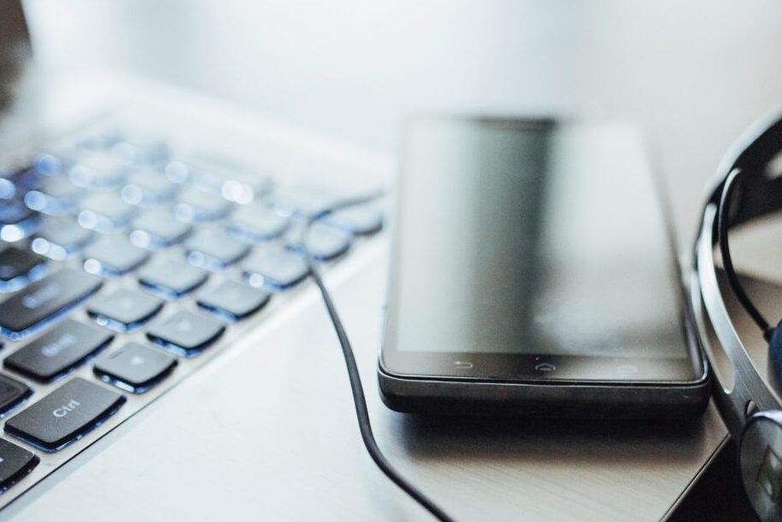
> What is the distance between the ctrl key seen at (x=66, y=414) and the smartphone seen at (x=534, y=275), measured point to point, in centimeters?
10.8 centimeters
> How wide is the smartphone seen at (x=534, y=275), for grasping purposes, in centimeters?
8.3 centimeters
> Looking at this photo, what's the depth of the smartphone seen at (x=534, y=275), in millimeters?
316 millimeters
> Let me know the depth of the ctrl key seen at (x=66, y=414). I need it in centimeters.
28.1 centimeters
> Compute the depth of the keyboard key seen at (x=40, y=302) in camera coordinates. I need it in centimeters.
30.9 centimeters
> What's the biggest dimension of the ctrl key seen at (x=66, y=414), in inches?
0.9 inches
